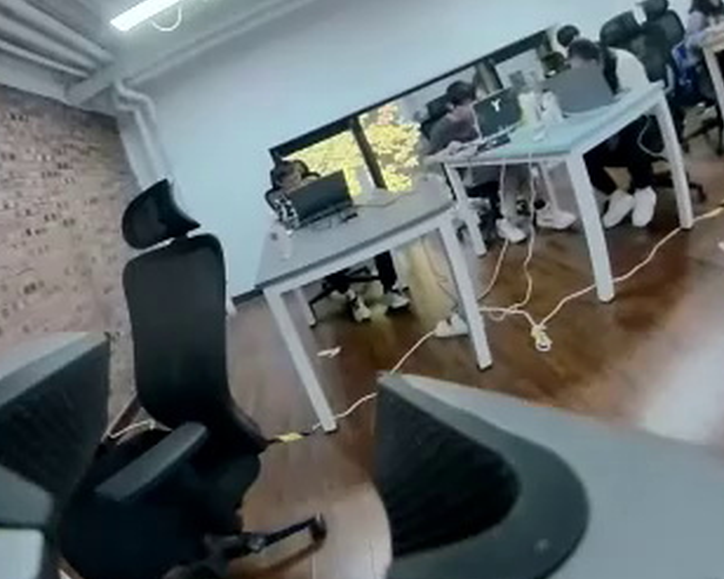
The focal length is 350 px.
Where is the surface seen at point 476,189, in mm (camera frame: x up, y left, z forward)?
(682, -855, 2635)

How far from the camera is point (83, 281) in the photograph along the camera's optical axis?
1814mm

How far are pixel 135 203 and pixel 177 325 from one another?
1.360 ft

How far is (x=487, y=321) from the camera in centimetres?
194.4

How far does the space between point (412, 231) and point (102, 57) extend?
8.429 ft

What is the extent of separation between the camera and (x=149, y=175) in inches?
116.07

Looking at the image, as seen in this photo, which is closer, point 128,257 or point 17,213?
point 17,213

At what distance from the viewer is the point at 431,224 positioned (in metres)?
1.387

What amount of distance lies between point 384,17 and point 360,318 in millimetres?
2813

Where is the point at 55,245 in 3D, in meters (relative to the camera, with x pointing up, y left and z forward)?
(0.136, 1.771, 1.598)

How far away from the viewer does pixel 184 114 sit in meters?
2.786

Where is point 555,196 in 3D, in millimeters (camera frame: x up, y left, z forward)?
(561, -1388, 2497)

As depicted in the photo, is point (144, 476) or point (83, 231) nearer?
point (144, 476)

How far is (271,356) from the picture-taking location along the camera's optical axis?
2.400 m

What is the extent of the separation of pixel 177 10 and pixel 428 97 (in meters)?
2.614

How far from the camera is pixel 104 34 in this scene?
6.205 ft

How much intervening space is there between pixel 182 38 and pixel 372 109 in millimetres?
1977

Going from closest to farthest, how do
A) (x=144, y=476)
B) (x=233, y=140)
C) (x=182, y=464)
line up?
(x=144, y=476), (x=182, y=464), (x=233, y=140)

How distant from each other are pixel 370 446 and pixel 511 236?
176.9 centimetres

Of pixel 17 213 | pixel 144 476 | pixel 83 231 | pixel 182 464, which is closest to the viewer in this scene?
pixel 144 476

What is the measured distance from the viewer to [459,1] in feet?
9.829

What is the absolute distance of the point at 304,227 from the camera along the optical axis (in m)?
2.013

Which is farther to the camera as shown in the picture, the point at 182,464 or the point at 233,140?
the point at 233,140
